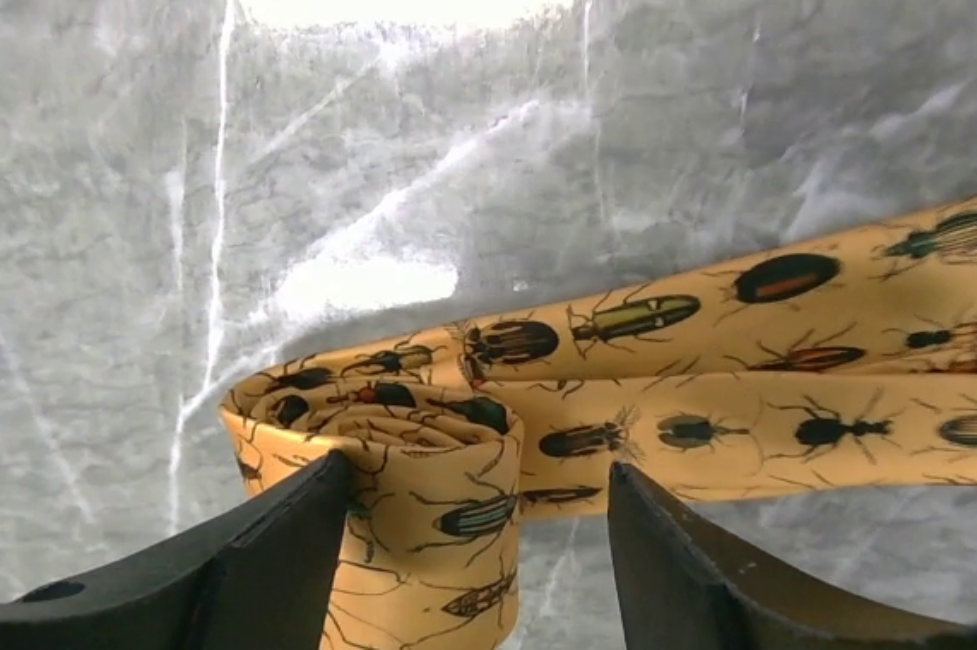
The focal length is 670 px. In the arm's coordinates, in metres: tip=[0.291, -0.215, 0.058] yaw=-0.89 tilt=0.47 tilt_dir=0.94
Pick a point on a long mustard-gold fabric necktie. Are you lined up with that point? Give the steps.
Long mustard-gold fabric necktie: at (875, 354)
Spot straight below the gripper: (476, 471)
Error right in the picture ≈ 0.094 m
Error up in the picture ≈ 0.019 m
Picture right, in the arm's axes = (cos(yaw), sin(yaw)) = (cos(-0.89), sin(-0.89)) = (0.629, -0.777)
Picture up, in the arm's axes = (-sin(yaw), cos(yaw)) = (0.777, 0.629)
Move = error right × picture right + error up × picture up = 0.094 × (0.629, -0.777) + 0.019 × (0.777, 0.629) = (0.074, -0.061) m
Target = tip + move = (0.291, -0.215) + (0.074, -0.061) = (0.365, -0.276) m
Distance to move = √(0.074² + (-0.061)²) = 0.096 m
Lined up (within 0.02 m)? 0.096 ≥ 0.02, so no
